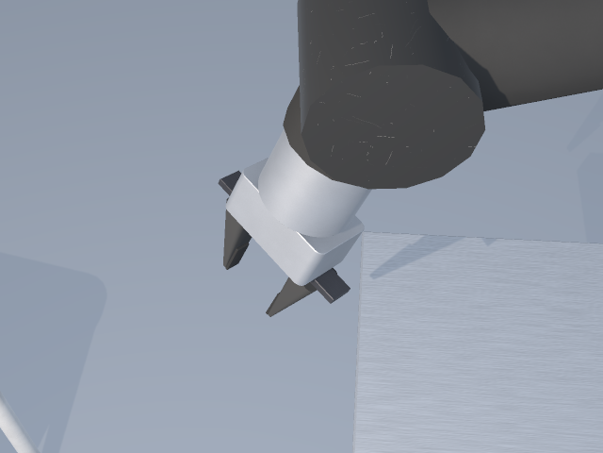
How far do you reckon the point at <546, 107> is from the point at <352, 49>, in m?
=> Approximately 1.58 metres.
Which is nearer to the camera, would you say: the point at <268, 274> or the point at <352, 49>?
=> I'd say the point at <352, 49>.
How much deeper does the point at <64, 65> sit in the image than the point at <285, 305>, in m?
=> It's 1.40 metres deeper.
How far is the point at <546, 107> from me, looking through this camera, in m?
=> I'd say 1.99 metres.
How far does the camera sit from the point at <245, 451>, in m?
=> Roughly 1.52 metres from the viewpoint.
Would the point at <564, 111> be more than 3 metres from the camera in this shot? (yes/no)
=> No
